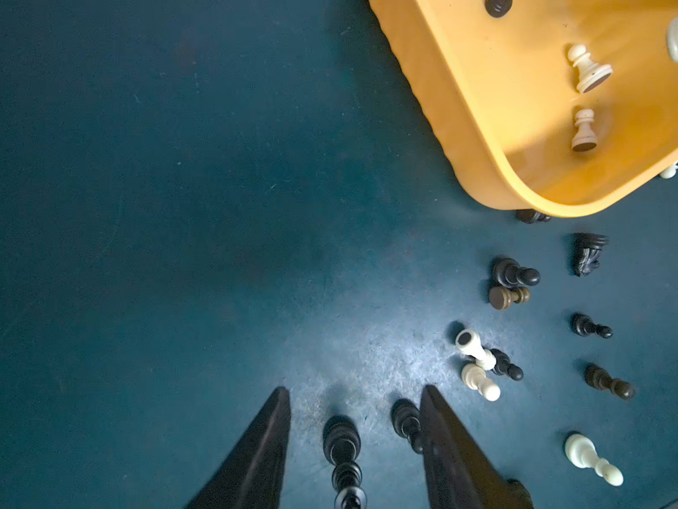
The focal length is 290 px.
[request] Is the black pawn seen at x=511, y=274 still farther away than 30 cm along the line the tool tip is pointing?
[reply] No
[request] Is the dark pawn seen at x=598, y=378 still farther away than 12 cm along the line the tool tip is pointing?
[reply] No
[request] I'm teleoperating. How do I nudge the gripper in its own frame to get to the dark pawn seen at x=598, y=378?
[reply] Right by 18.4 cm, down by 9.1 cm, forward by 8.6 cm
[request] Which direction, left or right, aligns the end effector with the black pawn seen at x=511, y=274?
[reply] Right
